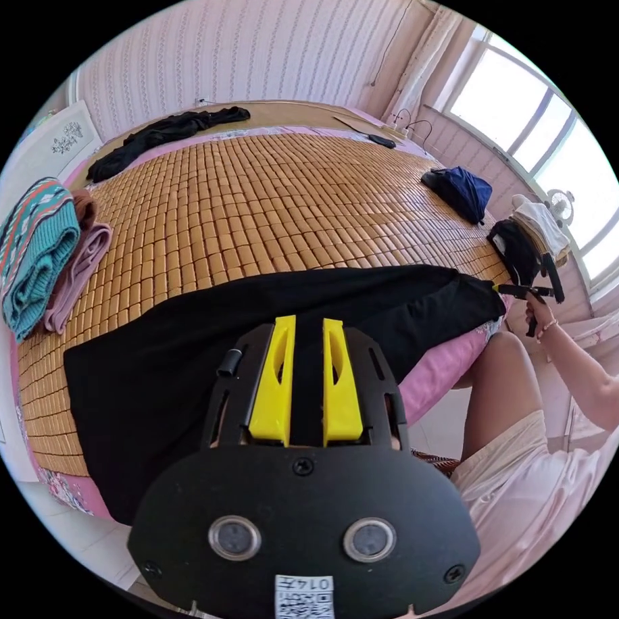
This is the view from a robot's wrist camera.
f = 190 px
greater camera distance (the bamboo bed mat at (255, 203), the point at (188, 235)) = the bamboo bed mat at (255, 203)
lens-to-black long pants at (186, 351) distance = 22 centimeters
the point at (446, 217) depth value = 56 centimeters
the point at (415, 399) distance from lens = 28 centimeters
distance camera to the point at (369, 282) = 33 centimeters
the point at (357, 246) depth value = 38 centimeters
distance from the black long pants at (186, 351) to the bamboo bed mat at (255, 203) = 34 centimeters
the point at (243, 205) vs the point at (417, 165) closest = the point at (243, 205)
